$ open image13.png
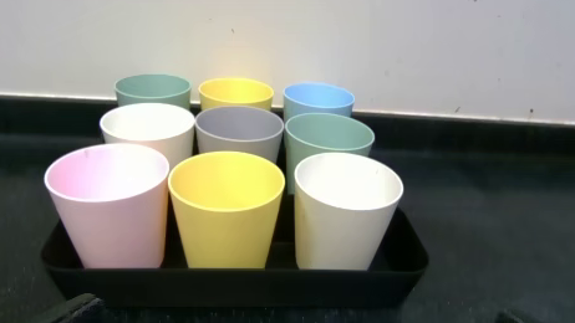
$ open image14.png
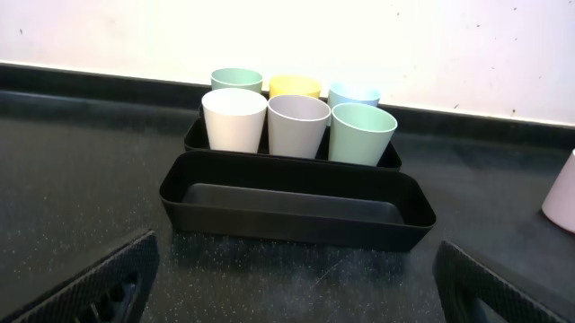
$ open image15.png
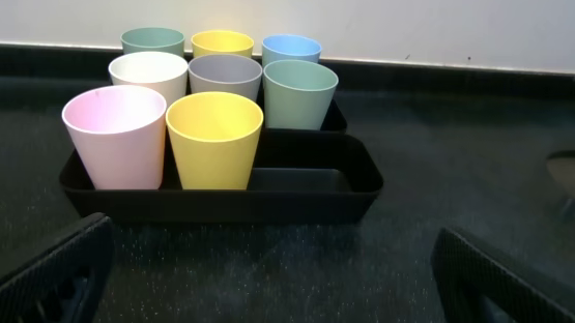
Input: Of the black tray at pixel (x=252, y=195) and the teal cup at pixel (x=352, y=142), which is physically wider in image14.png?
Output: black tray
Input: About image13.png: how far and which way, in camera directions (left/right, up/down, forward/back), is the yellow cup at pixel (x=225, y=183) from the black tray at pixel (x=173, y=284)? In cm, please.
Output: right by 3.0; up by 6.8; forward by 3.3
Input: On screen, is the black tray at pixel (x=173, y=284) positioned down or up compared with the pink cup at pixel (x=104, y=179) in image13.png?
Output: down
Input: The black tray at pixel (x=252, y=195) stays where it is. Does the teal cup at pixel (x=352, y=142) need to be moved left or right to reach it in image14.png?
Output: left
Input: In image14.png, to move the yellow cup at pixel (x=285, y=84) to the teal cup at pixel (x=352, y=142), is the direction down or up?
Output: down
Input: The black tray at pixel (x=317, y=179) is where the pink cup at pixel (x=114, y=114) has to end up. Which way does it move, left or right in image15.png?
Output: right
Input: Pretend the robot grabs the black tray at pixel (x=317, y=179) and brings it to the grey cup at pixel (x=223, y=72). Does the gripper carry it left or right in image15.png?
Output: left
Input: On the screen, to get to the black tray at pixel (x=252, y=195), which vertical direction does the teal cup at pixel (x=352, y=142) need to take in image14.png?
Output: down
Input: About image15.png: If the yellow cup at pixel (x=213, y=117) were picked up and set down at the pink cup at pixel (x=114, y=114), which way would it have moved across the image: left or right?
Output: left
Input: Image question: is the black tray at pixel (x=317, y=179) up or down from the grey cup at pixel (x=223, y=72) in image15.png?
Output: down
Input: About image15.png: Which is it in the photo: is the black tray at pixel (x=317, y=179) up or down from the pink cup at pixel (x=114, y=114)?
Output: down
